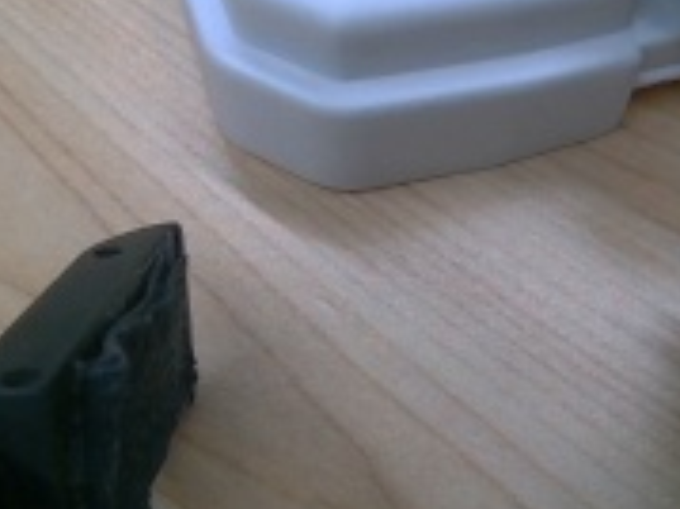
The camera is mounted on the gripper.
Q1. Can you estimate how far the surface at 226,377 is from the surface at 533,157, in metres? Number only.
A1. 0.06

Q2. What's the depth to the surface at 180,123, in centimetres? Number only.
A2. 13

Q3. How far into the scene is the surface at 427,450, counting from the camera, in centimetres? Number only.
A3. 10

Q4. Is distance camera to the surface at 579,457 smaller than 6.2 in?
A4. Yes

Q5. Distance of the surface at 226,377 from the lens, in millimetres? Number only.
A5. 110

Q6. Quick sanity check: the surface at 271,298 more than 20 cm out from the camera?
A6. No

